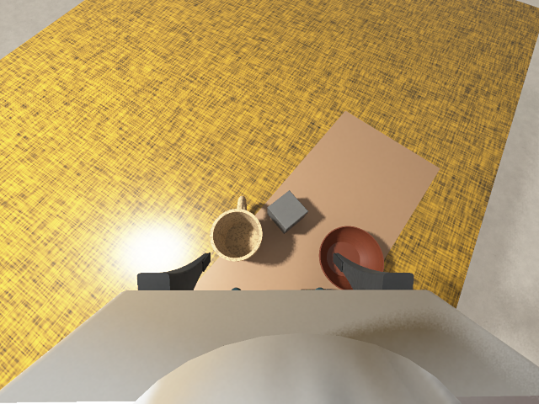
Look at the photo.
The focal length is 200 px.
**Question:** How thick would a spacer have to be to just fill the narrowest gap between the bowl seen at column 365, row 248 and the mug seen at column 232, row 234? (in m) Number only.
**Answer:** 0.089

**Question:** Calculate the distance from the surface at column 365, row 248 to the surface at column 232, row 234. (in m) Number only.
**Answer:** 0.223

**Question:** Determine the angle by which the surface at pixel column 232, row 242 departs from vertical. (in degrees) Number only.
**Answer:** 90

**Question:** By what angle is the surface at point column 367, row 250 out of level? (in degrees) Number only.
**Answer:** 56

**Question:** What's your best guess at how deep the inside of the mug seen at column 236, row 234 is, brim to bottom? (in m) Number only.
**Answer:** 0.065

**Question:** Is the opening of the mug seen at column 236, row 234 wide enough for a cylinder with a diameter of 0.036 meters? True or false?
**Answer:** true

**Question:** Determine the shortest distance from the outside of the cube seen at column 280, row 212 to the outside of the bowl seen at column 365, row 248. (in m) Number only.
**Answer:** 0.045

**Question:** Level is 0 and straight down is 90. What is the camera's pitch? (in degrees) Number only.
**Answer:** 72

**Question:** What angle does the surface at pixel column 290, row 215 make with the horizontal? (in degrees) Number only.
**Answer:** 0

